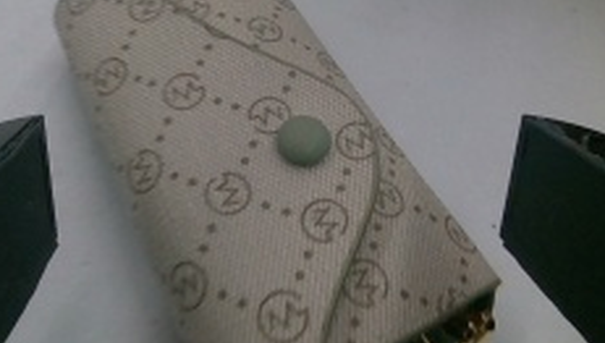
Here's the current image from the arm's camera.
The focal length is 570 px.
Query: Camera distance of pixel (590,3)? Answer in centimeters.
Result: 20.4 centimeters from the camera.
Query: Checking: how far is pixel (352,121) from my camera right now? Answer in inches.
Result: Somewhere near 4.3 inches.
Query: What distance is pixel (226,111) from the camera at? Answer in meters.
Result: It's roughly 0.111 meters from the lens.
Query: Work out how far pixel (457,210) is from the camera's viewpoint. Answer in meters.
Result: 0.149 meters or so.
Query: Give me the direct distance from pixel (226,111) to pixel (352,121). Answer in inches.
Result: It's about 1.0 inches.
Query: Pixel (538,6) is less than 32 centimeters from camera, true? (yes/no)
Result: Yes
